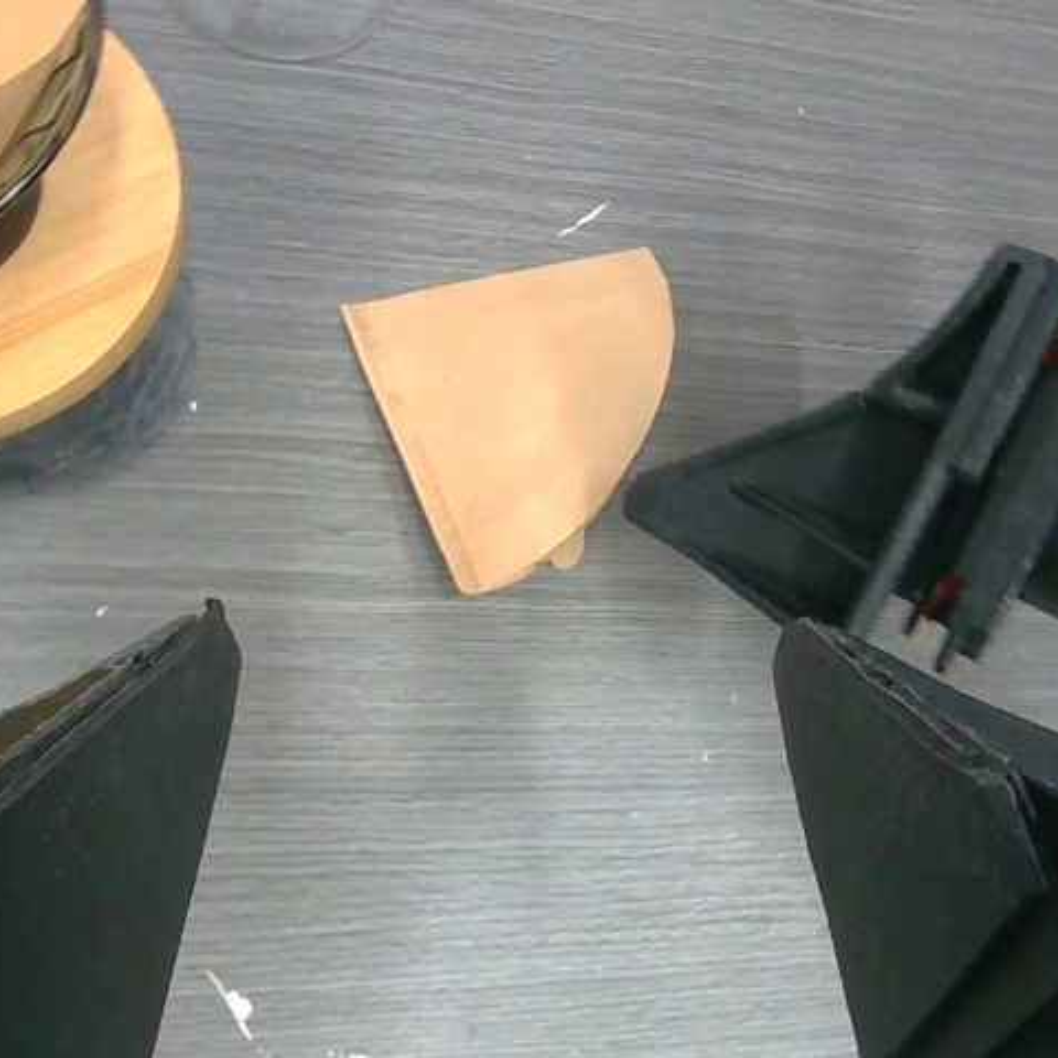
Give me the width of the brown paper coffee filter seen at (x=514, y=362), please. Round it.
approximately 10 cm
